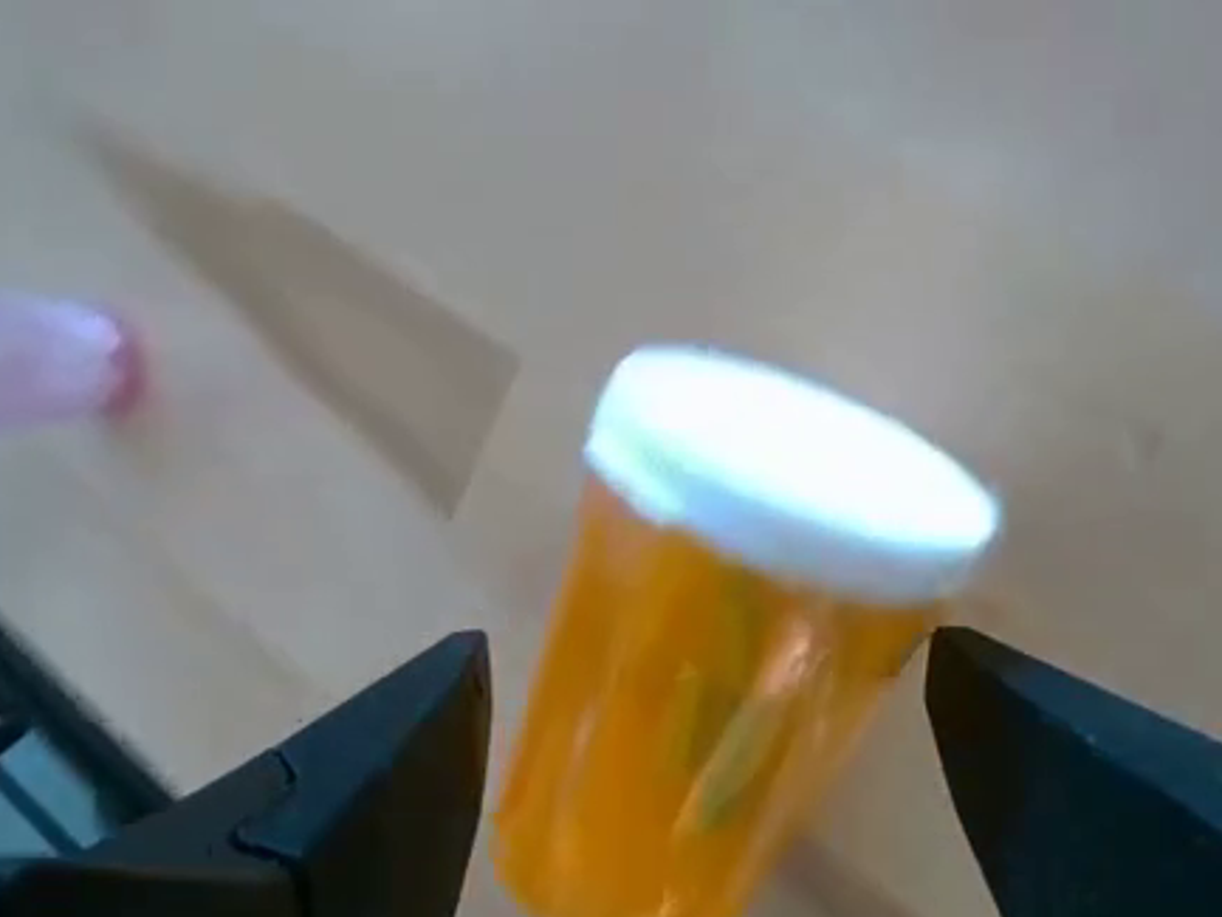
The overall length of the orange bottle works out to 3 inches.
